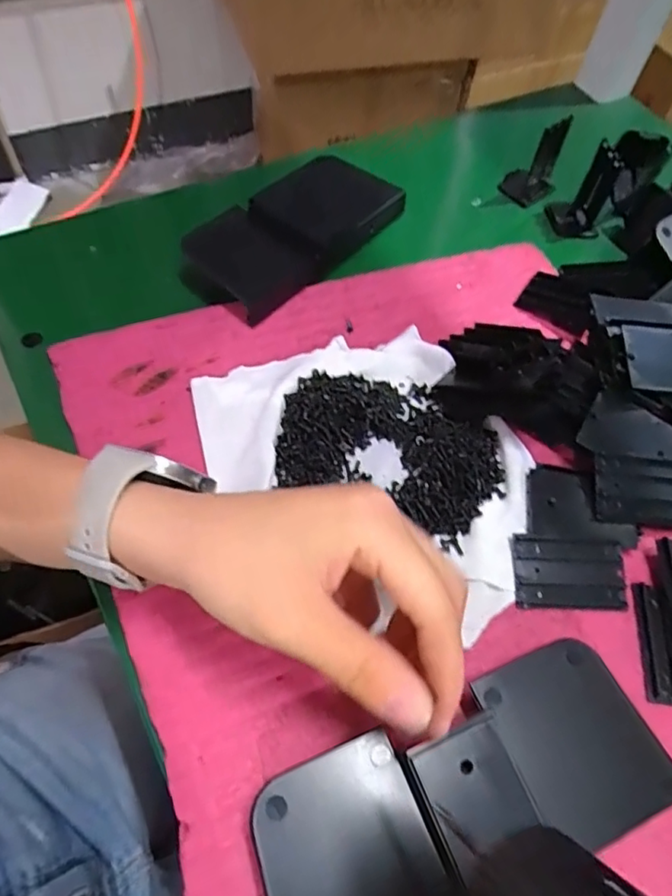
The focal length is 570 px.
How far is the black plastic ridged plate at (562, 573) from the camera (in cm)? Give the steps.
Edges: (513, 571), (623, 574)
Real size ≈ 5.4 cm
Size in the image = √((623 - 513)² + (574 - 571)²) = 110 px
Depth = focal length × real size / size in the image = 570 × 5.4 / 110 = 28.0 cm
